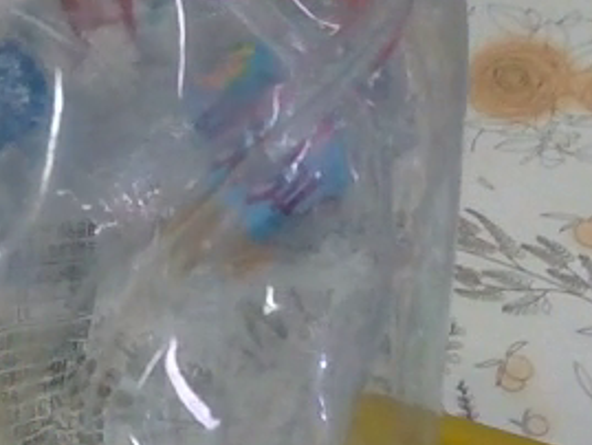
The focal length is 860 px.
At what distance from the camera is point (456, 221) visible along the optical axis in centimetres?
35.3

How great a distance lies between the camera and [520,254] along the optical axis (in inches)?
13.70

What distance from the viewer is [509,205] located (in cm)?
35.8

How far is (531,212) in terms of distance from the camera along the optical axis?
35.5 cm

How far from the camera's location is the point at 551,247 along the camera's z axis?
347 millimetres

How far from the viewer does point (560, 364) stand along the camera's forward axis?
12.83 inches

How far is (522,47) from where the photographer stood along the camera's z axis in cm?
39.3

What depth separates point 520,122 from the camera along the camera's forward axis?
0.375m

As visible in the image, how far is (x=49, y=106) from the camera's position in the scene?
63mm
